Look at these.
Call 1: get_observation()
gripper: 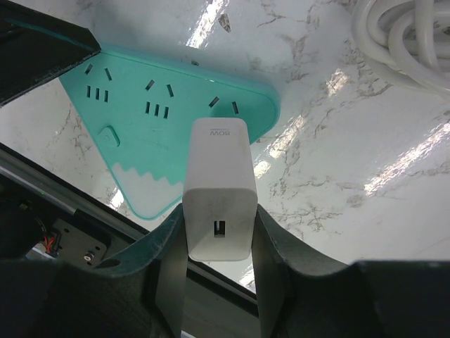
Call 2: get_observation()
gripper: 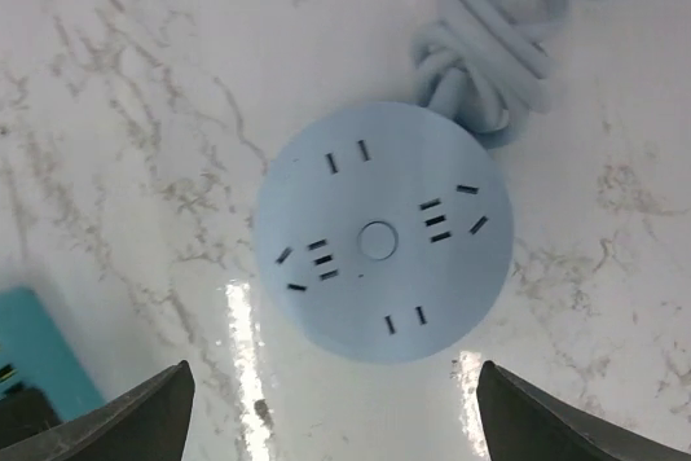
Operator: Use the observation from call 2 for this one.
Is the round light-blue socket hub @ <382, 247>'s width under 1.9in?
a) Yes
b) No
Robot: b
